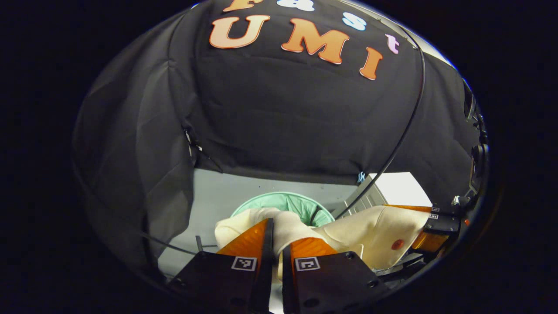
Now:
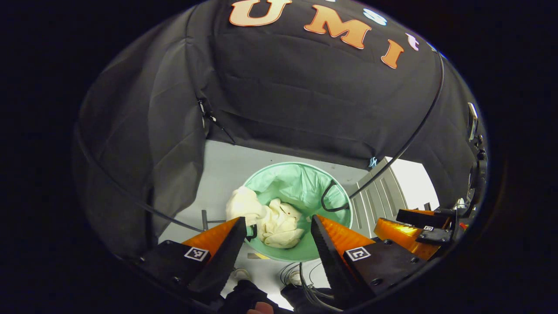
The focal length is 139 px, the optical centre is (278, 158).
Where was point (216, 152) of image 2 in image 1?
[204, 181]
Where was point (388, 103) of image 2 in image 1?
[369, 117]
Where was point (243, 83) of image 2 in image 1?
[225, 111]
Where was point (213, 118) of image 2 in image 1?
[200, 148]
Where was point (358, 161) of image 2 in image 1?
[346, 178]
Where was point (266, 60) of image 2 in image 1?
[246, 87]
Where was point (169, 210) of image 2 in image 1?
[164, 236]
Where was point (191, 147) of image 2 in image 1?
[180, 176]
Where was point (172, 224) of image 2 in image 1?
[168, 249]
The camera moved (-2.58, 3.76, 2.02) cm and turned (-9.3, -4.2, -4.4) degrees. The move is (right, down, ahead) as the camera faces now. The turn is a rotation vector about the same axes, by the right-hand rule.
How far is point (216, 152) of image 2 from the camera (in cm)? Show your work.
In image 1: (204, 181)
Lens distortion: too large to triangulate
Depth ≈ 96.6 cm
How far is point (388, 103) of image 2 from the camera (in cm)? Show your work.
In image 1: (369, 117)
Lens distortion: too large to triangulate
Depth ≈ 62.2 cm
